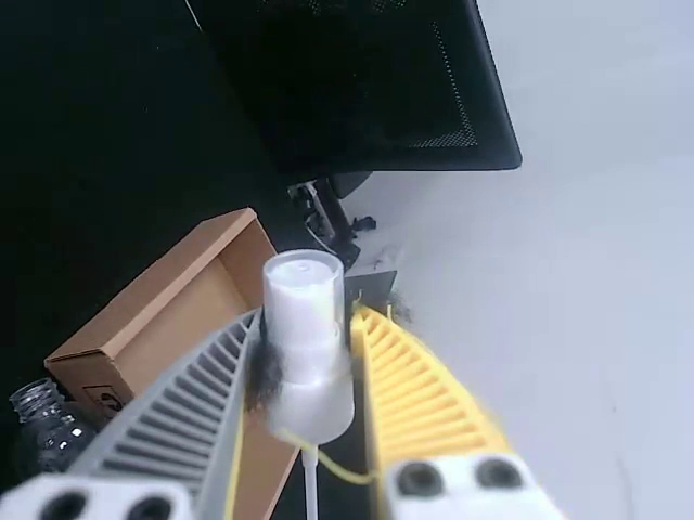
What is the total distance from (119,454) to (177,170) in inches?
13.45

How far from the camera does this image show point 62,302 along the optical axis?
0.286 m

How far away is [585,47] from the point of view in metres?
1.256

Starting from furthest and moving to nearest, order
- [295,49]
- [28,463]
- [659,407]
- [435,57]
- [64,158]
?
[659,407] → [295,49] → [435,57] → [64,158] → [28,463]

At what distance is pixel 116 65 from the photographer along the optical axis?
0.368 m

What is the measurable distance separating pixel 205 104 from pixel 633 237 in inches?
34.64

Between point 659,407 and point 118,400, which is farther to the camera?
point 659,407

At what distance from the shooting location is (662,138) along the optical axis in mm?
1047

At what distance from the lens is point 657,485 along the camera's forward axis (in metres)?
0.685

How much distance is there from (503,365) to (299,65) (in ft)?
2.444

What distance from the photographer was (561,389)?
87.7 centimetres

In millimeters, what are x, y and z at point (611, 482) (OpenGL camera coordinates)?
(407, -340, -730)

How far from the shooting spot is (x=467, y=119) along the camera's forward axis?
48.1cm

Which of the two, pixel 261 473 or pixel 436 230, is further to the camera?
pixel 436 230

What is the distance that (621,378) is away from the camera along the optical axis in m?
0.815

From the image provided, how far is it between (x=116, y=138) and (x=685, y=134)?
110.3 cm

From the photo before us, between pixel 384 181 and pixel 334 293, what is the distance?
5.726ft

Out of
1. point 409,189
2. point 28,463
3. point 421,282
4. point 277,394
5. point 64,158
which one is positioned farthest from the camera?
point 409,189

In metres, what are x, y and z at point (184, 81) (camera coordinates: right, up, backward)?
(-0.131, 0.149, -0.429)

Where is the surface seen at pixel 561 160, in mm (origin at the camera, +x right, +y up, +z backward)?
(557, 229, -1223)

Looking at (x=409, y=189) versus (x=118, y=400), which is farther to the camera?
(x=409, y=189)

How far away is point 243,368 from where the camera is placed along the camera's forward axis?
4.17 inches

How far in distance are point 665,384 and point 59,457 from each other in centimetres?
83.6
